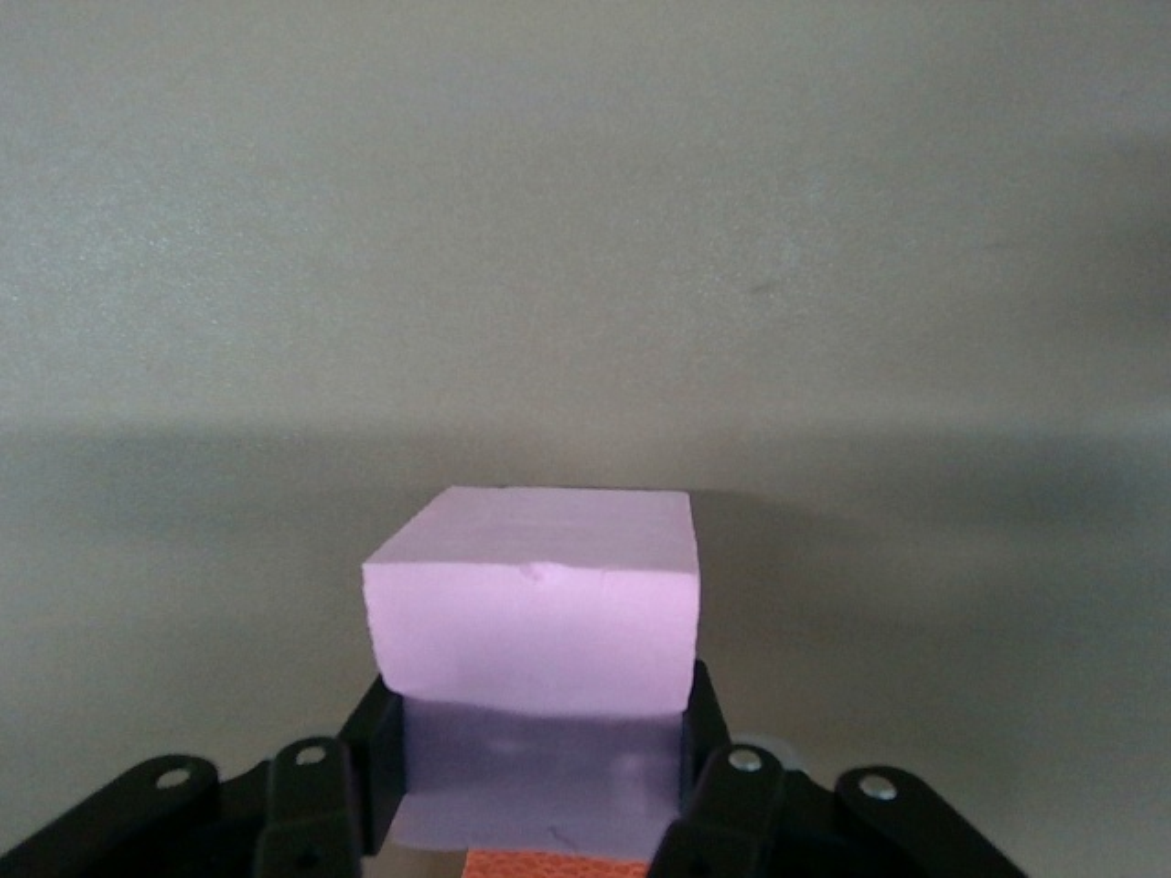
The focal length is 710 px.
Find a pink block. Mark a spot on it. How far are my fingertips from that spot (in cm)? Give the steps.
Where the fingertips would meet: at (546, 714), depth ~ 16.4 cm
Pink block: at (546, 602), depth ~ 12.7 cm
Forward = object depth - fingertip depth = 12.7 - 16.4 = -3.7 cm
Right of the fingertips ~ 0.2 cm
Down from the fingertips ~ -3.4 cm
Straight-line distance = sqrt(forward**2 + right**2 + down**2) = sqrt((-3.7)**2 + 0.2**2 + (-3.4)**2) = 5.0 cm
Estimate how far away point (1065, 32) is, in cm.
19.3
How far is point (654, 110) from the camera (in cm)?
19.3
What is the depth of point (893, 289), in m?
0.200
